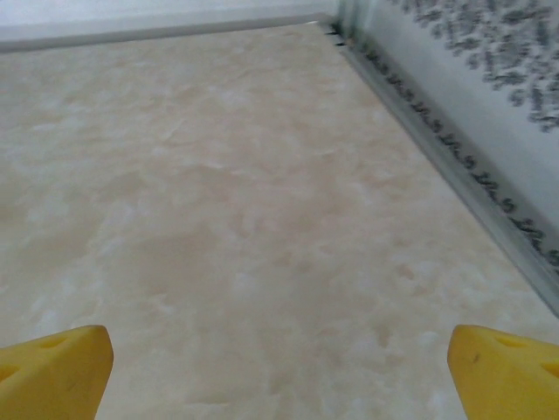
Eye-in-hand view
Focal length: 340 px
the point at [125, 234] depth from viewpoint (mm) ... 237
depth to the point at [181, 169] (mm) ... 276
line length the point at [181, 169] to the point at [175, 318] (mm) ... 123
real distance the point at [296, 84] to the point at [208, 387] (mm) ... 295
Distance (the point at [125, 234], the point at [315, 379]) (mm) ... 156
